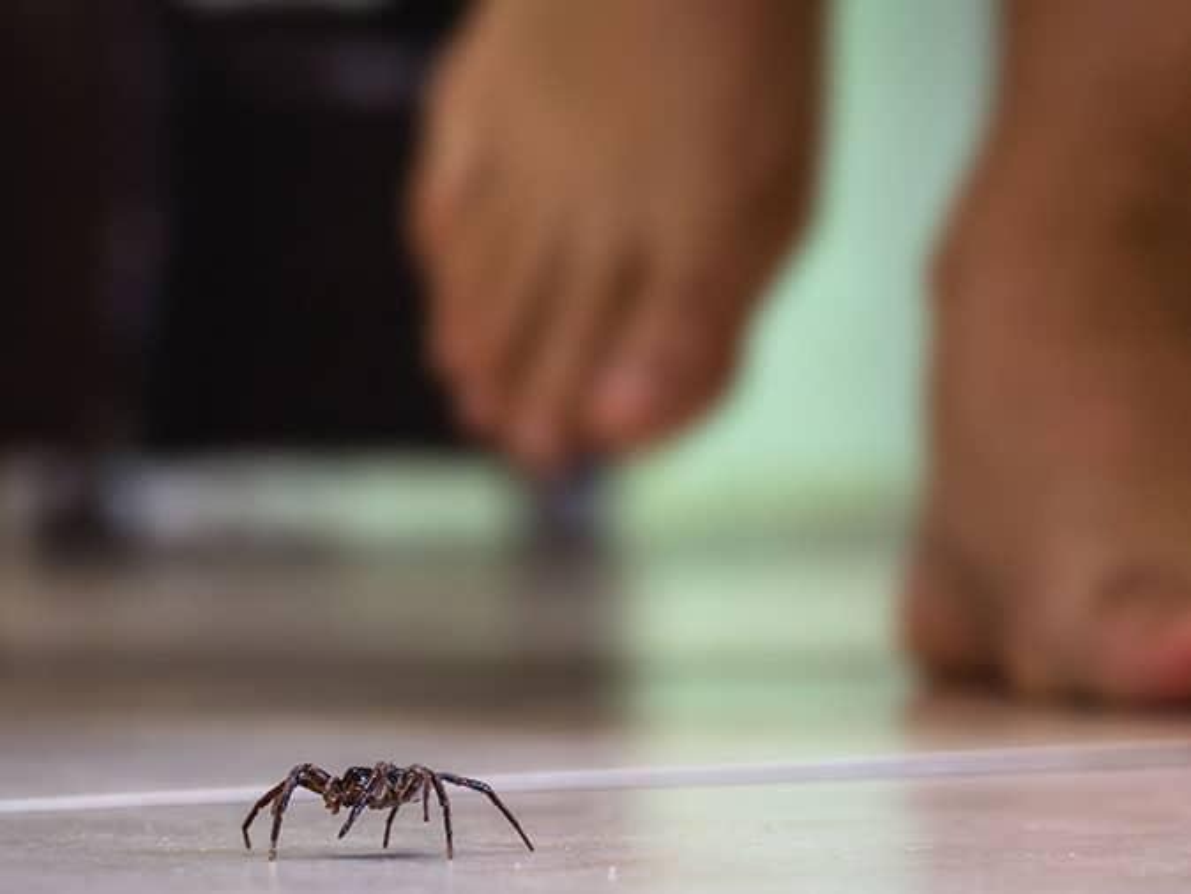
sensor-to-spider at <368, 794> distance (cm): 37.0
